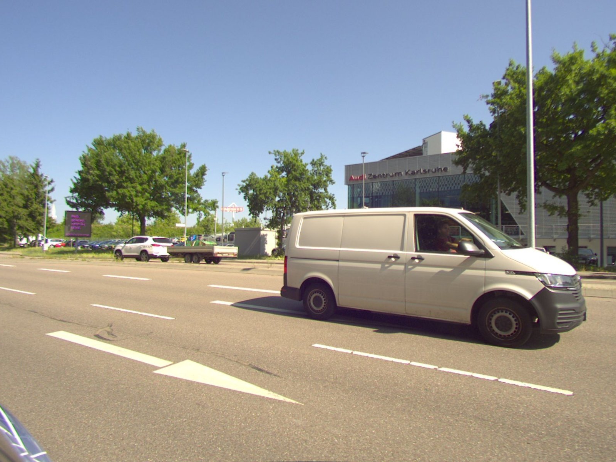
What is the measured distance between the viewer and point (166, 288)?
11.2m

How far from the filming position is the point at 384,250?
6.07 meters

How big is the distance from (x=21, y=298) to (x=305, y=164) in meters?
25.1

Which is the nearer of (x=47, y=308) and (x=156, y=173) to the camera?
(x=47, y=308)

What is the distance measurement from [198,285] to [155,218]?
33247 mm

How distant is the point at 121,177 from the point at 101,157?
2.60 metres

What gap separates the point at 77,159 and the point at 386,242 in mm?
41665

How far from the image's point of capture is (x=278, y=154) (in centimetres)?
3115

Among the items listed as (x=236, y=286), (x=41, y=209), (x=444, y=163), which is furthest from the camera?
(x=41, y=209)

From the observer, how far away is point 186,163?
4275 cm

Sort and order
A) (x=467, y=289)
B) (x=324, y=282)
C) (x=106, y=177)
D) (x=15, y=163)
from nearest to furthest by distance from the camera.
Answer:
(x=467, y=289) → (x=324, y=282) → (x=106, y=177) → (x=15, y=163)

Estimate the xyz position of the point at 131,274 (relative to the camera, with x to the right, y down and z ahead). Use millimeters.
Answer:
(-7280, 1728, 15927)

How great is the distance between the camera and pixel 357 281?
6239mm

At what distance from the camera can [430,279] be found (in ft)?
18.2

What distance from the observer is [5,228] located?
203 ft

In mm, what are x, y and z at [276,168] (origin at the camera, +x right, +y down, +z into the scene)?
(-2523, -5011, 31427)

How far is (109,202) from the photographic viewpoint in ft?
122

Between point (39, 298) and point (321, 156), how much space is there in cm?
2576

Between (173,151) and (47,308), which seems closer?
(47,308)

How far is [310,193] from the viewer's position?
30457 mm

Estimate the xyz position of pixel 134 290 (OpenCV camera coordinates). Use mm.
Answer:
(-4927, 1635, 11029)

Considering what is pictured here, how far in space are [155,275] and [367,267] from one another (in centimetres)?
1132

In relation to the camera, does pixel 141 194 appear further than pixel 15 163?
No
